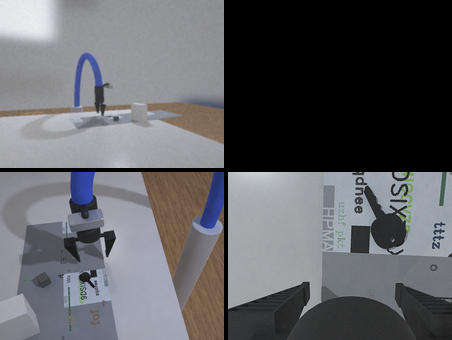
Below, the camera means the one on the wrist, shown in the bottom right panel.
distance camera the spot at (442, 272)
The image puts the spot at (442, 272) at a depth of 17.2 centimetres.
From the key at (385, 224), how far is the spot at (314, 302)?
The key at (385, 224) and the spot at (314, 302) are 9.5 centimetres apart.
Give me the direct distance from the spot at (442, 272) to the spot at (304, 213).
Straight-line distance, the spot at (442, 272) to the spot at (304, 213): 13.1 centimetres.
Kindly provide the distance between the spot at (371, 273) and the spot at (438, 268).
The distance from the spot at (371, 273) to the spot at (438, 268) is 5.8 centimetres.
